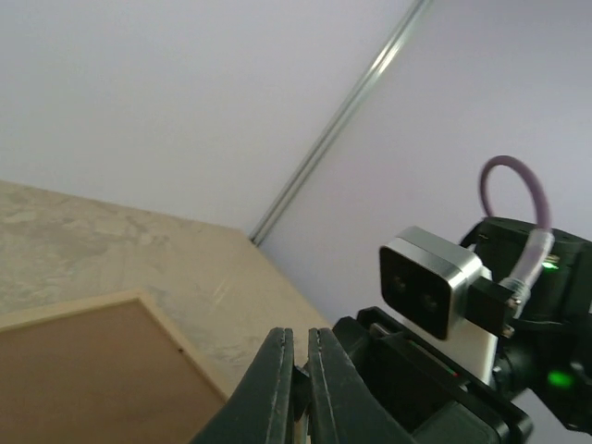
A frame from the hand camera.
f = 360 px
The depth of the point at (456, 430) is 5.9 inches.
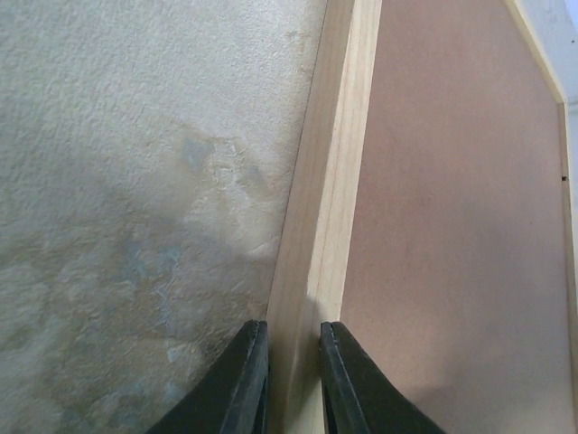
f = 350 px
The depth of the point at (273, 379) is 3.6 inches.
